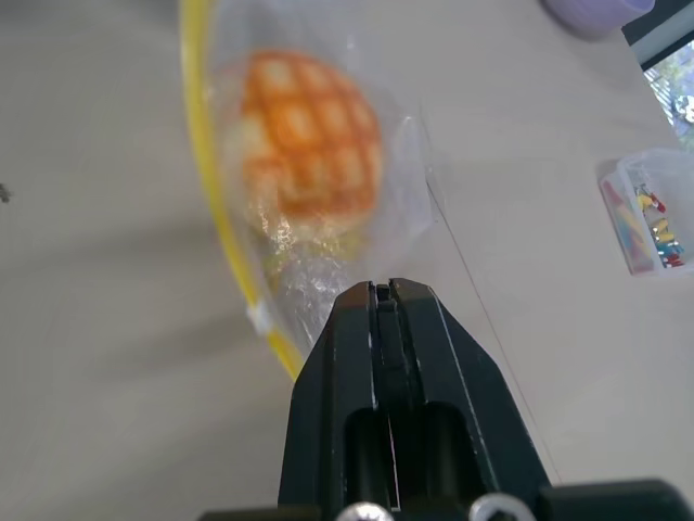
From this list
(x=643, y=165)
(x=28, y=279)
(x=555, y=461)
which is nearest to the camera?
(x=28, y=279)

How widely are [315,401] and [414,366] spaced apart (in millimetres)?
16

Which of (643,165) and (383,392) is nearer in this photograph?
(383,392)

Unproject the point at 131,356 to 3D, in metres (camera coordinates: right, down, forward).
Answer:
(-0.072, 0.033, 0.146)

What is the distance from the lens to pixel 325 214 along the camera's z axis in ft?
0.573

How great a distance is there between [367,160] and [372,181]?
10 mm

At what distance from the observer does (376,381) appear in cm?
6.5

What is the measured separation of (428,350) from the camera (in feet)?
0.218

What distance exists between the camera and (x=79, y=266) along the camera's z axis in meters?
0.147

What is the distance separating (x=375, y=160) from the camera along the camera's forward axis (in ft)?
0.656

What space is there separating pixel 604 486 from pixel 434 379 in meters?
0.023

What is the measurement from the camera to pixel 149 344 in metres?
0.149

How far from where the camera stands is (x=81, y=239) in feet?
0.492

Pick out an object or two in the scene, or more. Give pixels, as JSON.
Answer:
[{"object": "orange snack", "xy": [309, 131]}, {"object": "clear plastic bag", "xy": [307, 275]}]

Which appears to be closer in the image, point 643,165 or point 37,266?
point 37,266

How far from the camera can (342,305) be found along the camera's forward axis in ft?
0.263

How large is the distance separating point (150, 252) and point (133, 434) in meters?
0.063

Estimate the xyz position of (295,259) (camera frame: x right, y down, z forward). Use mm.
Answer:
(-16, 0, 151)
